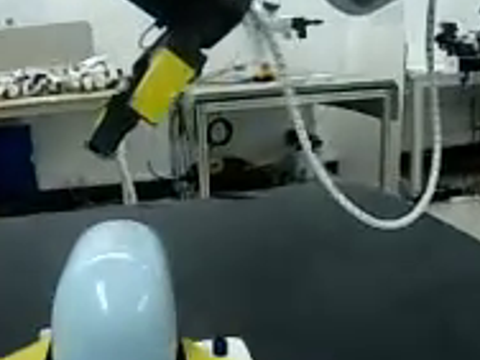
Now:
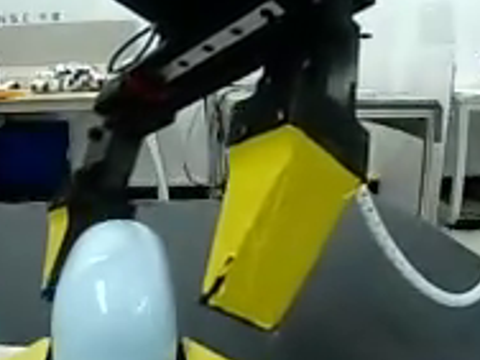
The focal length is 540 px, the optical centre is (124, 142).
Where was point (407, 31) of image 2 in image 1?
hidden
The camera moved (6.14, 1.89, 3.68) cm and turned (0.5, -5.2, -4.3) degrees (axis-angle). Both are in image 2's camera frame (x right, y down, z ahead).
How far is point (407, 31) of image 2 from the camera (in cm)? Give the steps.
In image 1: hidden, so can't triangulate
Depth by eye ≈ 284.0 cm
